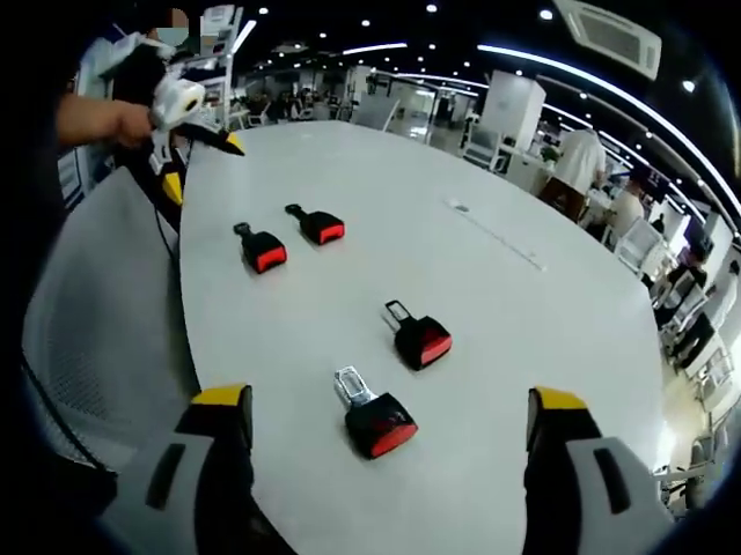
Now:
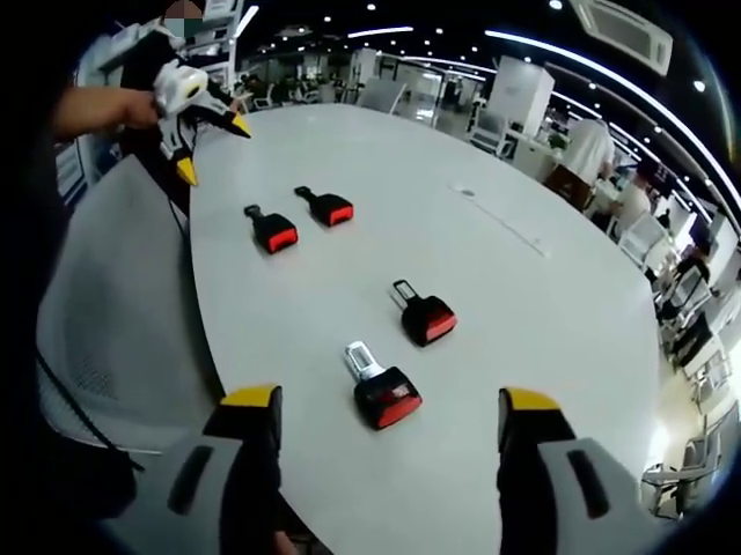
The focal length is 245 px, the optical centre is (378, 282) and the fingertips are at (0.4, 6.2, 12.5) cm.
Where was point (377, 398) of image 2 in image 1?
[369, 425]
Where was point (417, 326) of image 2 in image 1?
[411, 349]
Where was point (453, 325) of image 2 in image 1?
[448, 347]
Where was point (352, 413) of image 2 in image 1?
[344, 442]
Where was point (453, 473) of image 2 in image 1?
[453, 500]
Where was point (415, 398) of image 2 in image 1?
[409, 425]
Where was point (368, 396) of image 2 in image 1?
[360, 423]
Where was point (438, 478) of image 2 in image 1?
[437, 506]
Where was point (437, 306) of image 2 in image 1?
[431, 328]
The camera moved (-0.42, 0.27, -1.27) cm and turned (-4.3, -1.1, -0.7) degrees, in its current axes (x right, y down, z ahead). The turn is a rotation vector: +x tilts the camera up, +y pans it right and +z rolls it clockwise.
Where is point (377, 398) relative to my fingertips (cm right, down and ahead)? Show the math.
In image 1: (369, 425)
Lens distortion: too large to triangulate
Depth ≈ 19.1 cm
Right of the camera ≈ -0.1 cm
Down from the camera ≈ 9.8 cm
From the fingertips = (right, down, depth) − fingertips = (-0.1, 9.8, 19.1) − (0.4, 6.2, 12.5) = (-0.5, 3.6, 6.6) cm
Is that point where the fingertips would close? no
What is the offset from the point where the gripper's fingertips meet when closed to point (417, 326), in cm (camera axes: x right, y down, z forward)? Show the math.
In image 1: (411, 349)
Lens distortion: small
With the camera's turn undone = (411, 349) rotated by (4.3, 1.1, 0.7) degrees = (414, 330)
Parallax in y = 330 − 326 = 4 px, too small to triangulate
Depth ≈ 25.2 cm
Right of the camera = (x − centre x) × depth ÷ focal length = (417 − 378) × 25.2 ÷ 245 = 4.0 cm
Down from the camera = (y − centre y) × depth ÷ focal length = (326 − 282) × 25.2 ÷ 245 = 4.5 cm
From the fingertips = (right, down, depth) − fingertips = (4.0, 4.5, 25.2) − (0.4, 6.2, 12.5) = (3.6, -1.7, 12.7) cm
Is that point where the fingertips would close? no
